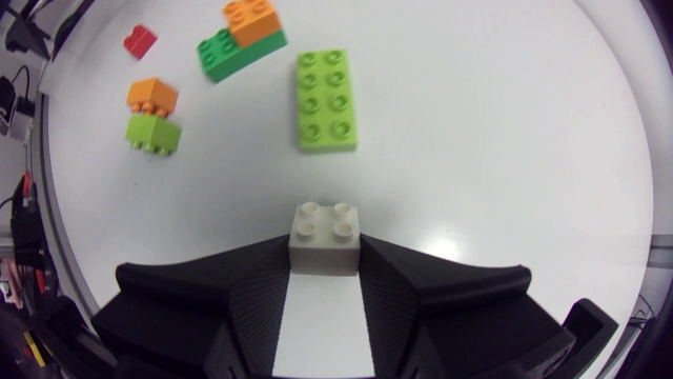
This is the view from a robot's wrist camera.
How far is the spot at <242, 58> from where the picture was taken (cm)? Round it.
15 centimeters
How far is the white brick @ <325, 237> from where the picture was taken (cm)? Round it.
11 centimeters
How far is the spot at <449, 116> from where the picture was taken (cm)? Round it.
14 centimeters
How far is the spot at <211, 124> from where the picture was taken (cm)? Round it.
15 centimeters
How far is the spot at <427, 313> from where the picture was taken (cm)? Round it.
4 centimeters
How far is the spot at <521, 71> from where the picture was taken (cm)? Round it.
14 centimeters
